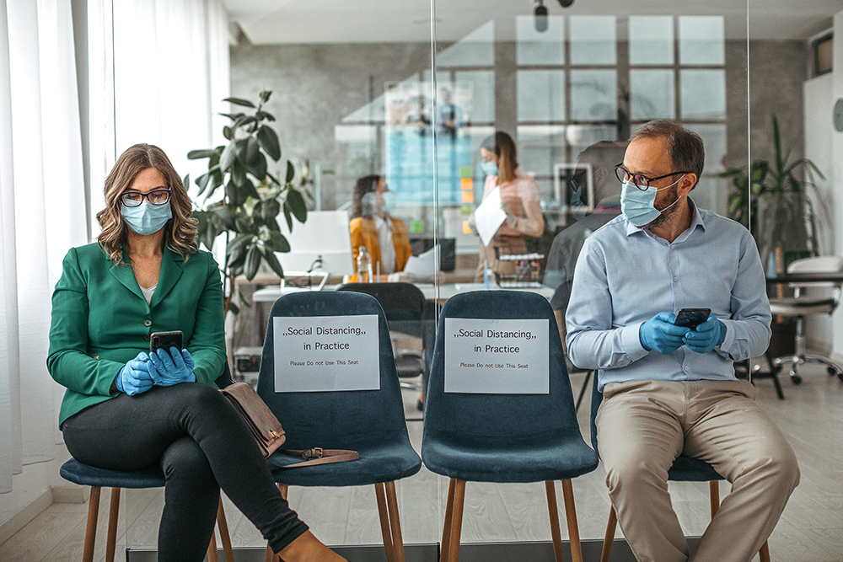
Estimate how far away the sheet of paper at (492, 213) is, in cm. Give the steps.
Edge pixels: (498, 186), (485, 246)
Actual span ≈ 26.7 cm
Span in the image = sqrt((498 - 485)^2 + (246 - 186)^2) = 61 px
Focal length ≈ 710 px
Depth = focal length * actual span / span in the image = 710 * 26.7 / 61 = 310.8 cm
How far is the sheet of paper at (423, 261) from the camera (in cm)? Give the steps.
Edge pixels: (403, 270), (439, 255)
Actual span ≈ 16.6 cm
Span in the image = sqrt((439 - 403)^2 + (270 - 255)^2) = 39 px
Depth = focal length * actual span / span in the image = 710 * 16.6 / 39 = 302.2 cm
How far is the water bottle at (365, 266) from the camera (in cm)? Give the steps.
Edge pixels: (362, 245), (365, 282)
Actual span ≈ 15.9 cm
Span in the image = sqrt((365 - 362)^2 + (282 - 245)^2) = 37 px
Depth = focal length * actual span / span in the image = 710 * 15.9 / 37 = 305.1 cm
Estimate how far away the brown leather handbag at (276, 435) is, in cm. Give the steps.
Edge pixels: (228, 385), (351, 460)
Actual span ≈ 41.1 cm
Span in the image = sqrt((351 - 228)^2 + (460 - 385)^2) = 144 px
Depth = focal length * actual span / span in the image = 710 * 41.1 / 144 = 202.6 cm
